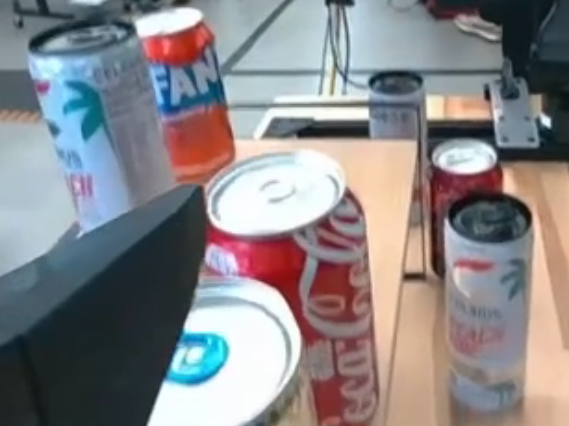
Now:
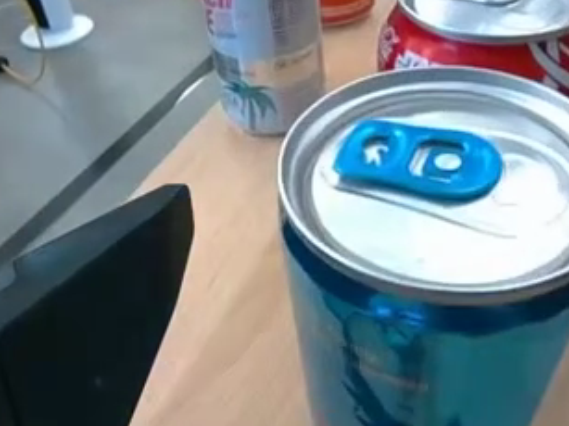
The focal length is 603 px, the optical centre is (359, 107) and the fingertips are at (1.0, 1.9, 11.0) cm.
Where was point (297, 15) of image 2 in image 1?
[153, 190]
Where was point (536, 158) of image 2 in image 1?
[259, 341]
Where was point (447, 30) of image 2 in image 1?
[235, 232]
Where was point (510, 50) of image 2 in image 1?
[279, 242]
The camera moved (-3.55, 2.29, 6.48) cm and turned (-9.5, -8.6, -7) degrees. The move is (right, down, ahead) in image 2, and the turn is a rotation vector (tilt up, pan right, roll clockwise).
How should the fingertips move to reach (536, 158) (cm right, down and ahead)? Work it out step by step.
In image 1: (259, 341)
Lens distortion: small
Without the rotation = (259, 341) rotated by (9.5, 8.6, 7) degrees = (333, 222)
Parallax in x = 333 - 536 = -203 px
Pixels from centre = 333 - 359 = -26 px
Depth = (focal length · move right - pixels from centre · move ahead) / parallax = (603 · (-3.55) - (-26) · 6.48) / (-203) = (-2140.65 - (-168.48)) / (-203) = -1972.17 / (-203) = 9.7 cm
Right of the camera = (x - centre x) · depth / focal length = (536 - 359) · 9.7 / 603 = 2.8 cm
Down from the camera = (y - centre y) · depth / focal length = (158 - 107) · 9.7 / 603 = 0.8 cm
From the fingertips = (right, down, depth) - fingertips = (2.8, 0.8, 9.7) - (1.0, 1.9, 11.0) = (1.8, -1.1, -1.3) cm
Between the fingers? maybe
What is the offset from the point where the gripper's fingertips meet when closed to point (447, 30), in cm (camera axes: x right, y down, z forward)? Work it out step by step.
In image 1: (235, 232)
Lens distortion: small
Without the rotation = (235, 232) rotated by (9.5, 8.6, 7) degrees = (321, 119)
Parallax in x = 321 - 447 = -126 px
Pixels from centre = 321 - 359 = -38 px
Depth = (focal length · move right - pixels from centre · move ahead) / parallax = (603 · (-3.55) - (-38) · 6.48) / (-126) = (-2140.65 - (-246.24)) / (-126) = -1894.41 / (-126) = 15.0 cm
Right of the camera = (x - centre x) · depth / focal length = (447 - 359) · 15.0 / 603 = 2.2 cm
Down from the camera = (y - centre y) · depth / focal length = (30 - 107) · 15.0 / 603 = -1.9 cm
From the fingertips = (right, down, depth) - fingertips = (2.2, -1.9, 15.0) - (1.0, 1.9, 11.0) = (1.2, -3.8, 4.0) cm
Between the fingers? no
